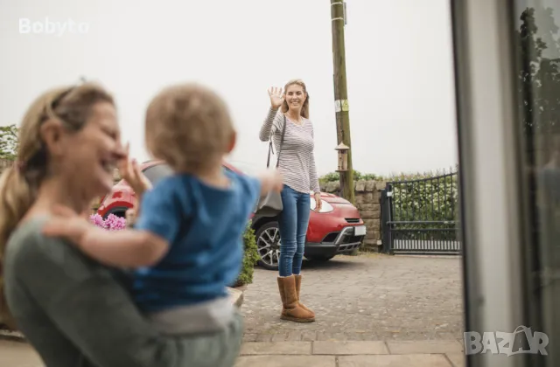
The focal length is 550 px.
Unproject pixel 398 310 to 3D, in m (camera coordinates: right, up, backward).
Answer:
(0.83, -0.89, -3.85)

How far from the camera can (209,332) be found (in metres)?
0.86

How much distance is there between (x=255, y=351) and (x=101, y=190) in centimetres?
205

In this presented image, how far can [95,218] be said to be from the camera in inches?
121

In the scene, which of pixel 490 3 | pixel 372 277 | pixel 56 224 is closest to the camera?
pixel 56 224

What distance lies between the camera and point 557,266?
145cm

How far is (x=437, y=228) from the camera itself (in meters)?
8.59

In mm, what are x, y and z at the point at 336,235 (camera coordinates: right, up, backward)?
(628, -579, -6121)

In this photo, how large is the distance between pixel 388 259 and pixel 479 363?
636 cm

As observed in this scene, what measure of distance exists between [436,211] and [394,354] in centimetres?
656

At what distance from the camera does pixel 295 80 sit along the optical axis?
3635mm

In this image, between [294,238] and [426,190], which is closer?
[294,238]

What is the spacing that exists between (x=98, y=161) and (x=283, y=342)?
89.4 inches

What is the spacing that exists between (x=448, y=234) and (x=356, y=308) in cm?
505

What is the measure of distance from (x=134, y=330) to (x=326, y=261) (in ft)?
21.0

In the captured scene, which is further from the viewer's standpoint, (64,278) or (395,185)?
(395,185)

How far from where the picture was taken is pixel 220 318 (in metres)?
0.87

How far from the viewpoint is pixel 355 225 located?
6.30 m

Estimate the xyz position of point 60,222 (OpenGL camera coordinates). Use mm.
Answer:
(-304, -54, -764)

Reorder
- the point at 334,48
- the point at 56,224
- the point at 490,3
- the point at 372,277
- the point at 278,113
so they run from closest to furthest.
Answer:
the point at 56,224
the point at 490,3
the point at 278,113
the point at 372,277
the point at 334,48

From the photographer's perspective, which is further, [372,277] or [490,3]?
[372,277]

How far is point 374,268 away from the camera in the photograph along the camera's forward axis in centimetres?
648

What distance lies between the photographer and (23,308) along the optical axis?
2.69 ft
